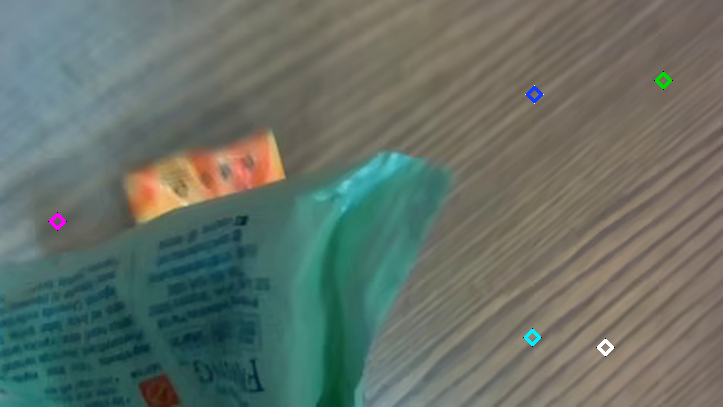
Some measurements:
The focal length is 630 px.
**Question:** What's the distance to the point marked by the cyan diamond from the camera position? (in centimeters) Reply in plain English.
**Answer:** Close to 29.4 centimeters.

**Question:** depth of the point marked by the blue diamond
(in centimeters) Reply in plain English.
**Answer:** 28.4 centimeters.

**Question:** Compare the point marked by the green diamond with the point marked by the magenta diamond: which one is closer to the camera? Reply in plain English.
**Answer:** Going with the point marked by the magenta diamond.

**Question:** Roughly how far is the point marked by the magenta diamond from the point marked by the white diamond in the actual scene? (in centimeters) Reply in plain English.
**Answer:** They're about 24.9 centimeters apart.

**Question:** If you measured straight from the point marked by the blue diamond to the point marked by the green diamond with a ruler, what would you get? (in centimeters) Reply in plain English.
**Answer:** It's about 6.6 centimeters.

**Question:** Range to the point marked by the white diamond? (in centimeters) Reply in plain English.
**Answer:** Maybe 30.8 centimeters.

